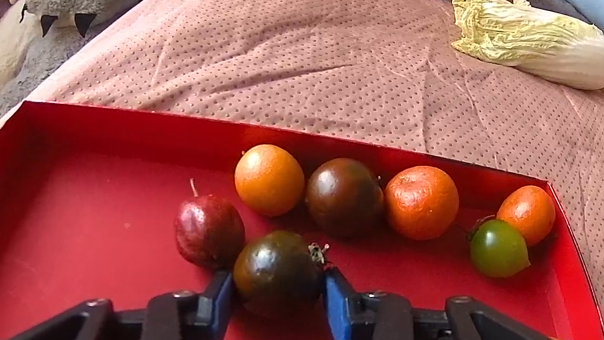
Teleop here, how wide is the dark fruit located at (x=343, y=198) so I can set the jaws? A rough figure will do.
Approximately 4 cm.
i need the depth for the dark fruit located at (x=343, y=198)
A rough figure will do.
18 cm or so.
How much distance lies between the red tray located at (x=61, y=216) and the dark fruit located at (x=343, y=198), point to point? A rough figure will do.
Around 15 cm, point to point.
